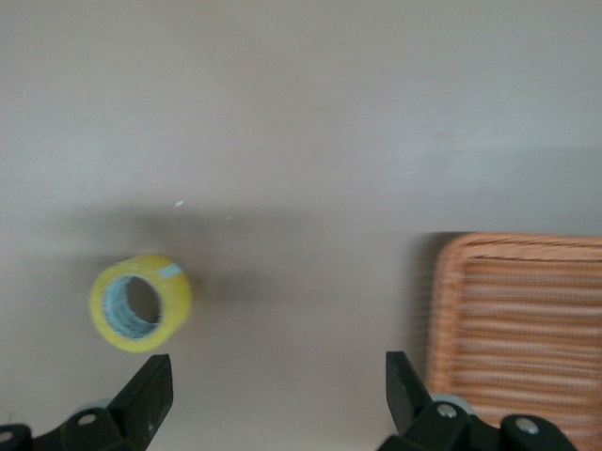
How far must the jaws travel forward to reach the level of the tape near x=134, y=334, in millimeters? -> 255 millimeters.
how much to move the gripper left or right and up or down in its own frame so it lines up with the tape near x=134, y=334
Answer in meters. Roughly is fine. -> Left: 0.19 meters; down: 0.10 meters.
